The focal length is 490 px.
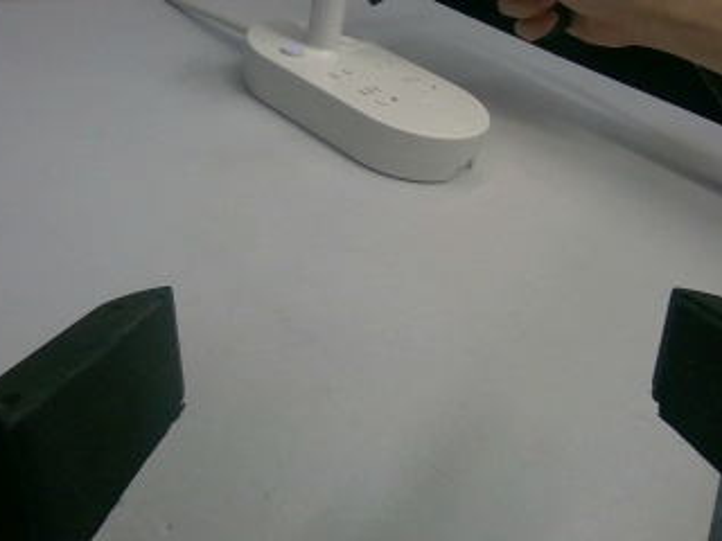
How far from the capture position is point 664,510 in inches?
6.58

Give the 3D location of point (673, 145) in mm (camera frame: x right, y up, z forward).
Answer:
(271, 109, 415)

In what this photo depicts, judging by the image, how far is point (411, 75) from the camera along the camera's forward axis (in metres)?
0.327

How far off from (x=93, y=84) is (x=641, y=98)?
1.613ft

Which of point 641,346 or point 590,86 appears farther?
point 590,86

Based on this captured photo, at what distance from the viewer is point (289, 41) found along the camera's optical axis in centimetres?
32.2

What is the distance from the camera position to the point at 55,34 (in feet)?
1.076

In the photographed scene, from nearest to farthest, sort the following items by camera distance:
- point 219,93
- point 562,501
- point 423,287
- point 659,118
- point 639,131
point 562,501
point 423,287
point 219,93
point 639,131
point 659,118

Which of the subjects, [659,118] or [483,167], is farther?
[659,118]

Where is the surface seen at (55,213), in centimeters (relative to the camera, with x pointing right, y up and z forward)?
(-13.0, 2.4, 21.1)

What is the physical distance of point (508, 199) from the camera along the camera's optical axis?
0.296m

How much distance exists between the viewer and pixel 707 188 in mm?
367

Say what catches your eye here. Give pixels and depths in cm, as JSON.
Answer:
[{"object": "small button", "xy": [289, 48], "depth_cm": 30.9}]

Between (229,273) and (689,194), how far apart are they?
0.336 metres

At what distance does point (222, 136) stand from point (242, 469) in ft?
0.638

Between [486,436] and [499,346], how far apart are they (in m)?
0.045

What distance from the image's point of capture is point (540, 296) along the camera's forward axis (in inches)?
9.32

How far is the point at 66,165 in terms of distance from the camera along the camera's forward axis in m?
0.234
